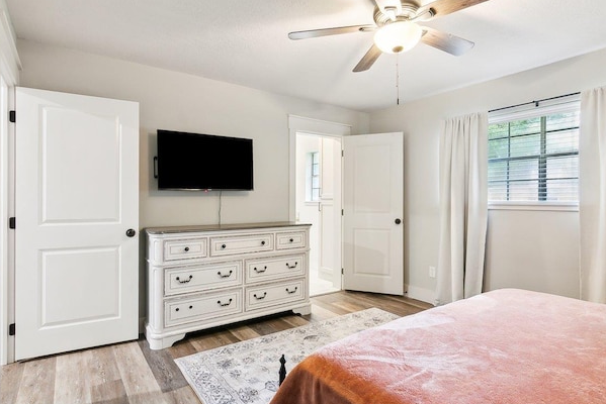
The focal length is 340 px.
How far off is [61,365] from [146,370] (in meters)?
0.65

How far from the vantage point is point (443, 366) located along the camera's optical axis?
1.14 meters

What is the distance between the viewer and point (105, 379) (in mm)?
2247

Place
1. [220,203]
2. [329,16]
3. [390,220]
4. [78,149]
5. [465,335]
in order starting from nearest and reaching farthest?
[465,335]
[329,16]
[78,149]
[220,203]
[390,220]

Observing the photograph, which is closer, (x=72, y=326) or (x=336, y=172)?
(x=72, y=326)

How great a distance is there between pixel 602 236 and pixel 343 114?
10.0 ft

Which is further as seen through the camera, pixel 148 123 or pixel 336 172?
pixel 336 172

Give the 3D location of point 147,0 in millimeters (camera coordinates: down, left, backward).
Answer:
(-1260, 972, -2142)

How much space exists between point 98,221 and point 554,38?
3863mm

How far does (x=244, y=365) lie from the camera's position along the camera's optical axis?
7.95ft

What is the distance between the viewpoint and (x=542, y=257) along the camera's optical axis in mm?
3082

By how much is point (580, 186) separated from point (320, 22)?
248 centimetres

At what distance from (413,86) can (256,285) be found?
2699mm

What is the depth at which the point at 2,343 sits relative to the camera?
7.97 ft

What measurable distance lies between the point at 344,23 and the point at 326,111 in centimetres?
203

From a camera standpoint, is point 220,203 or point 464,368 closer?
point 464,368

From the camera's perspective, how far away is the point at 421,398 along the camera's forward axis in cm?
96

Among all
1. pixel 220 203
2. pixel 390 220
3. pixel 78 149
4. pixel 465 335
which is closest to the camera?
pixel 465 335

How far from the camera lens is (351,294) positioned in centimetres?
437

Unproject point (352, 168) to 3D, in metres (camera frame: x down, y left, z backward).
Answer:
(-0.45, -0.67, -4.54)

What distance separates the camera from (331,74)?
3336 millimetres

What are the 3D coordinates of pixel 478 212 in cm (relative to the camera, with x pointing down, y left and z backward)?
(11, -181, -345)

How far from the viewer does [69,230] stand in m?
2.66
